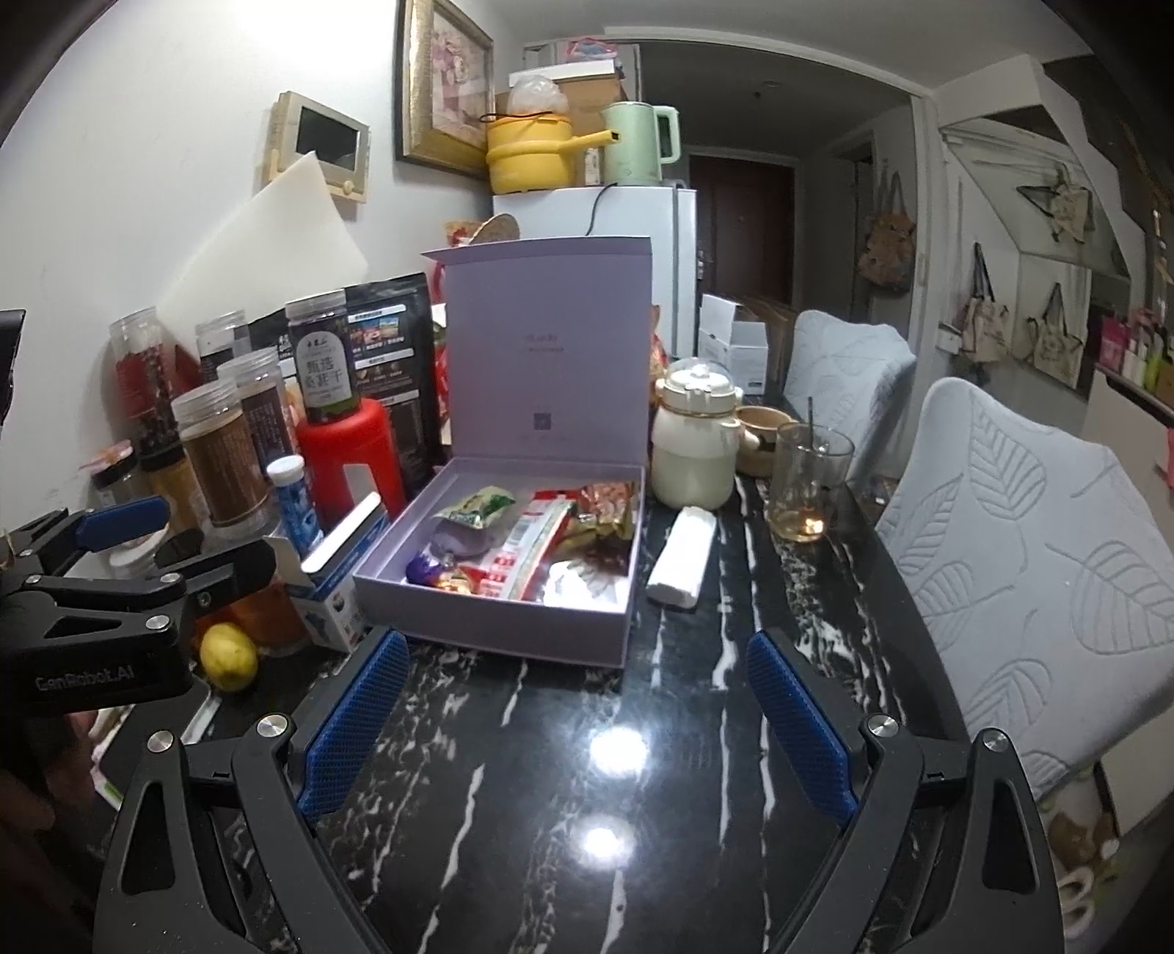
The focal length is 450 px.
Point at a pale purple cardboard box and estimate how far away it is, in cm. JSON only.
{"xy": [548, 319], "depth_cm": 43.7}
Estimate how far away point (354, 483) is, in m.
0.381
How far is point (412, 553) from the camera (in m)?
0.427
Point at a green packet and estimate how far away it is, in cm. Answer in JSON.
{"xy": [486, 505], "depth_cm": 44.0}
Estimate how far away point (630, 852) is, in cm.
19.9
